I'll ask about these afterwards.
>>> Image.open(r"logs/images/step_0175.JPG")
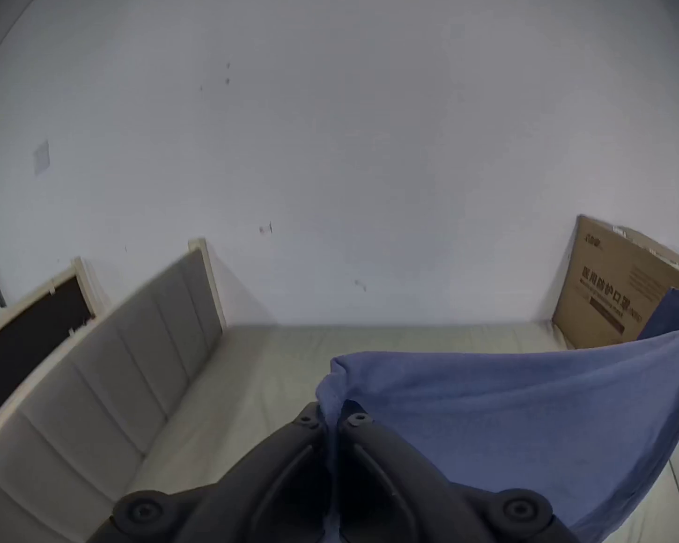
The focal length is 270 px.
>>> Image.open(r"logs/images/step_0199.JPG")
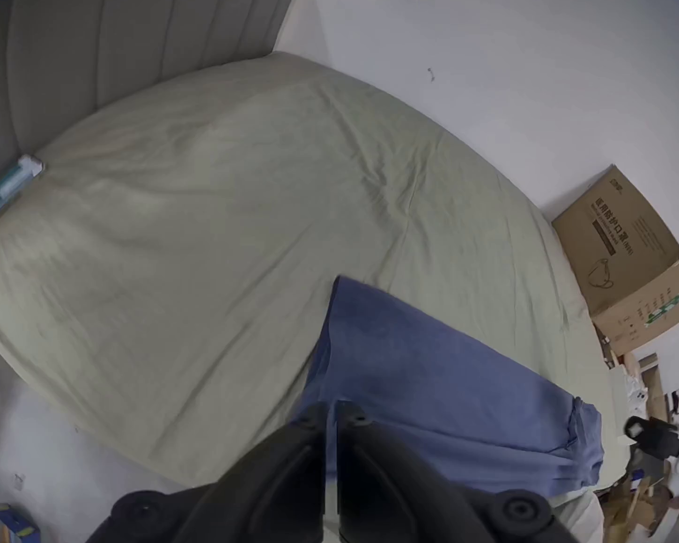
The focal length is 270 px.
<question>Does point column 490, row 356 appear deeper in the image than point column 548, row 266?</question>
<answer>no</answer>
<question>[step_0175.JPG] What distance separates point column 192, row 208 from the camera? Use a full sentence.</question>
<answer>The estimated depth of point column 192, row 208 from the camera is 88.8 centimetres.</answer>
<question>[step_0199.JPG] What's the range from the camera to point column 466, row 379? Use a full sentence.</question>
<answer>Point column 466, row 379 lies at roughly 26.3 centimetres from the camera.</answer>
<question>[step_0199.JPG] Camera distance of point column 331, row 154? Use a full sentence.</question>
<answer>Point column 331, row 154 sits 40.1 centimetres from the camera.</answer>
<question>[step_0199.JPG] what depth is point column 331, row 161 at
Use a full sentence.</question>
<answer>Along the camera's viewing axis, point column 331, row 161 is 38.9 centimetres out.</answer>
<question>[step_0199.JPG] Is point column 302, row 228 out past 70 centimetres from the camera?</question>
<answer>no</answer>
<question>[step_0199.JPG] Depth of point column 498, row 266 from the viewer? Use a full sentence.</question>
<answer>The camera sees point column 498, row 266 at a depth of 45.1 centimetres.</answer>
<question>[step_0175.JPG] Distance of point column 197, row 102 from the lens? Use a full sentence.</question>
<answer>The camera depth at point column 197, row 102 is 73.0 centimetres.</answer>
